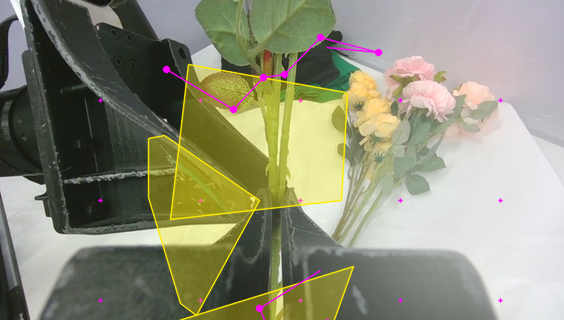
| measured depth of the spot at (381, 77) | 57.5cm. |
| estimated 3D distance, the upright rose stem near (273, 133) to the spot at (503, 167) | 42.0cm. |
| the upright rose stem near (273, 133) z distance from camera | 13.6cm. |
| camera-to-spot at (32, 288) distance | 40.4cm. |
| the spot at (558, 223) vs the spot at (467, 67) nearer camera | The spot at (558, 223). |
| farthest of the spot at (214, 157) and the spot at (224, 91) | The spot at (214, 157). |
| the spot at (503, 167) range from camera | 40.7cm. |
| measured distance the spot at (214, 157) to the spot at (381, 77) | 50.0cm. |
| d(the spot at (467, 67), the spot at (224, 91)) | 50.0cm. |
